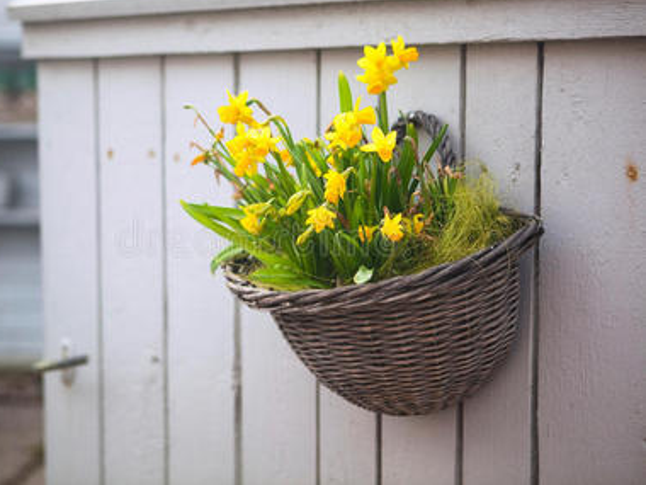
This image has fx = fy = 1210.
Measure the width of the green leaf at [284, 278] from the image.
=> approx. 2 cm
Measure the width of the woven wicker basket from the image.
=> approx. 32 cm
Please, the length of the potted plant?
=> approx. 41 cm
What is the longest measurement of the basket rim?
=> approx. 34 cm
